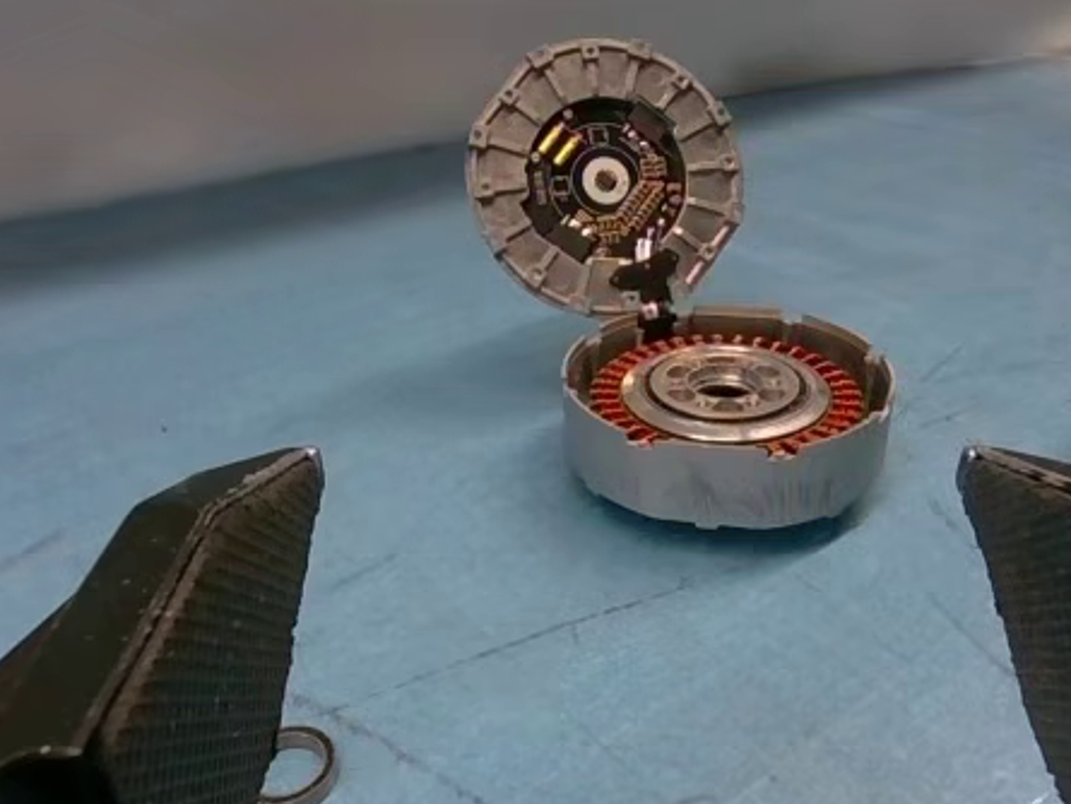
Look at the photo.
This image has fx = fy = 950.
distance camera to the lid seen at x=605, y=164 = 0.303 m
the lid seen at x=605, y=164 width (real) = 0.085 m
